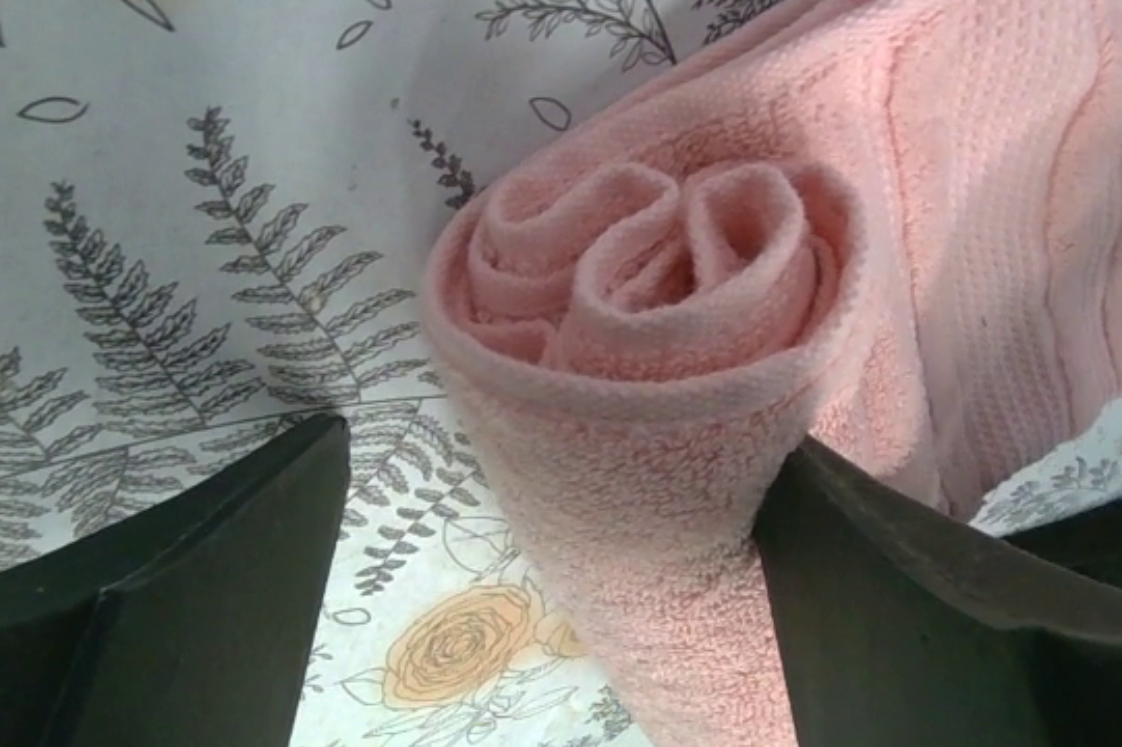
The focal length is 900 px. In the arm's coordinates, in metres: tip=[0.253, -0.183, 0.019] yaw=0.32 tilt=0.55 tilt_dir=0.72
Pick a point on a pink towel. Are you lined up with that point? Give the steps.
Pink towel: at (857, 243)
Going straight down, the gripper lands at: (544, 433)
Gap right in the picture ≈ 0.041 m
Gap up in the picture ≈ 0.037 m
Picture right, in the arm's axes = (cos(yaw), sin(yaw)) = (cos(0.32), sin(0.32)) = (0.949, 0.315)
Picture up, in the arm's axes = (-sin(yaw), cos(yaw)) = (-0.315, 0.949)
Move = gap right × picture right + gap up × picture up = 0.041 × (0.949, 0.315) + 0.037 × (-0.315, 0.949) = (0.027, 0.048) m
Target = tip + move = (0.253, -0.183) + (0.027, 0.048) = (0.280, -0.135) m
Distance to move = √(0.027² + 0.048²) = 0.055 m
Lined up (within 0.02 m)? 0.055 ≥ 0.02, so no
